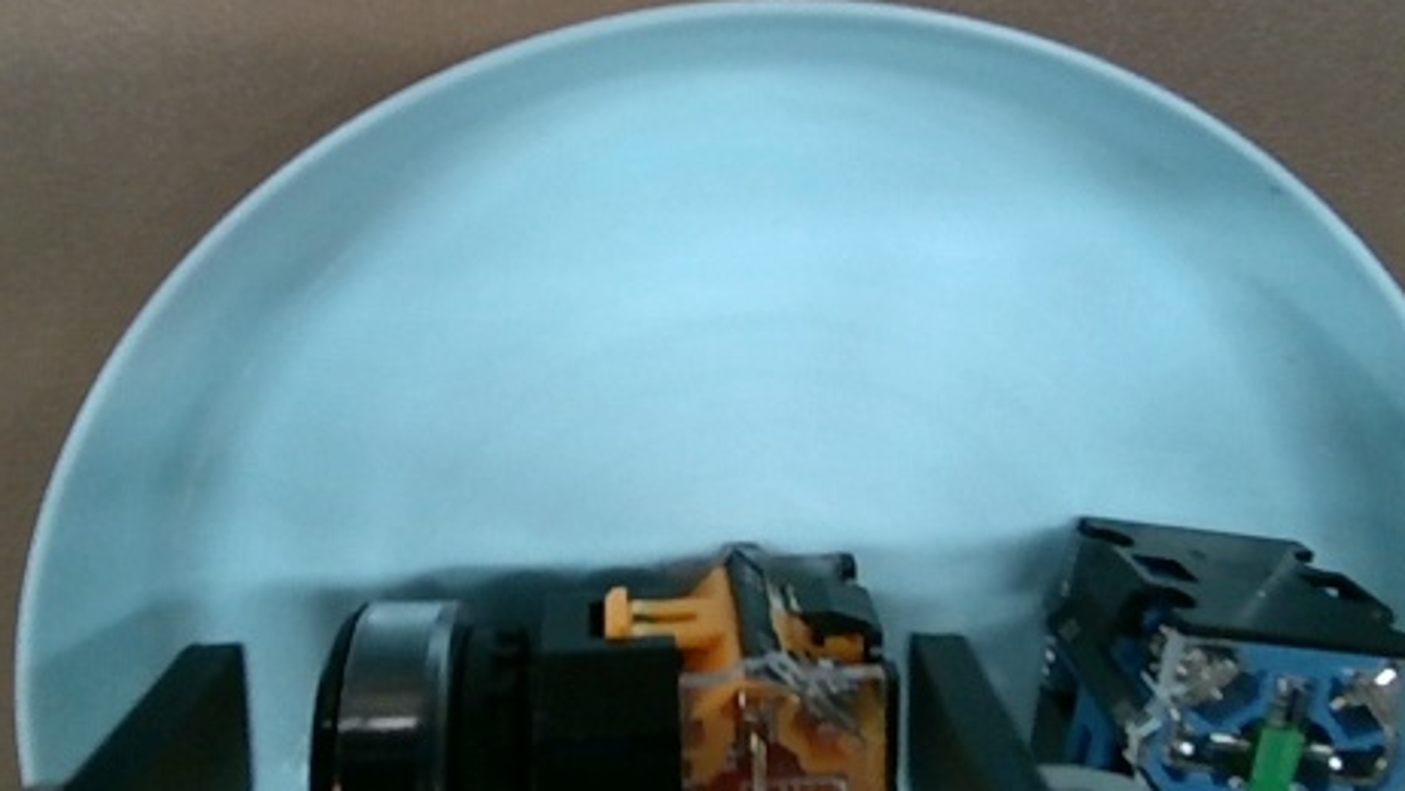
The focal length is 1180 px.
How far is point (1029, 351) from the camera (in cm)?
14.9
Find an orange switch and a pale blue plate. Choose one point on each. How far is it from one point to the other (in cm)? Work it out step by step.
Orange switch: pixel (664, 759), depth ≈ 13.1 cm
Pale blue plate: pixel (710, 272), depth ≈ 14.8 cm
Gap across the image ≈ 5.4 cm
Depth gap = 14.8 - 13.1 = 1.7 cm
Total distance = √(gap across the image² + depth gap²) = √(5.4² + 1.7²) = 5.7 cm
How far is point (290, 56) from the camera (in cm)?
14.4
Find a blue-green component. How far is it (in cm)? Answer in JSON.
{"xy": [1257, 713], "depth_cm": 13.4}
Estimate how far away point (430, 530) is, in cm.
15.6
